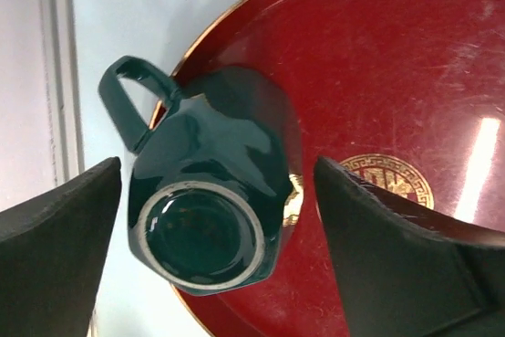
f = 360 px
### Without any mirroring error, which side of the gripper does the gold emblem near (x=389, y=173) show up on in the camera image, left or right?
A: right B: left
A

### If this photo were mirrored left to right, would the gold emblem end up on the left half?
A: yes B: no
A

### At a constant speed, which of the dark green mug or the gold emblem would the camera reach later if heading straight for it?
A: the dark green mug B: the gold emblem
B

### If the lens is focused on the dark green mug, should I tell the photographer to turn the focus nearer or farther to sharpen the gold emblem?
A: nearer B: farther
B

